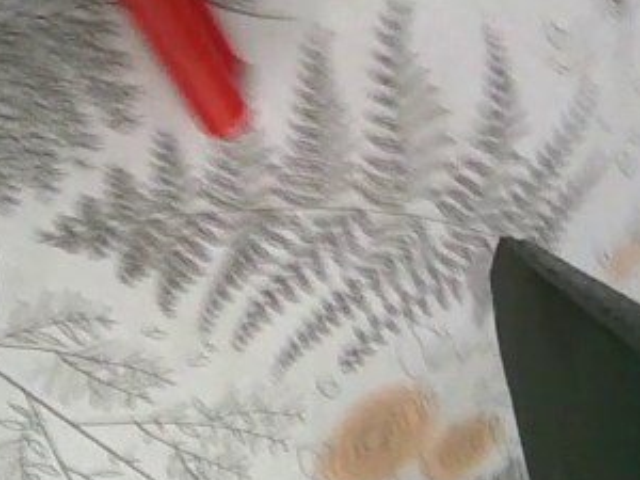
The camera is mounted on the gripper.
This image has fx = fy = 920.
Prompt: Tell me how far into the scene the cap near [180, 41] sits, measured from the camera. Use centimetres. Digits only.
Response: 16.1

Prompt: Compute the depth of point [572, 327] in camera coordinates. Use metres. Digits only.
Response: 0.117

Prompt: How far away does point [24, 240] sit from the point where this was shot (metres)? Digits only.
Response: 0.177

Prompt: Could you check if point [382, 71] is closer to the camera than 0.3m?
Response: yes

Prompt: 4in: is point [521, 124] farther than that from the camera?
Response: yes

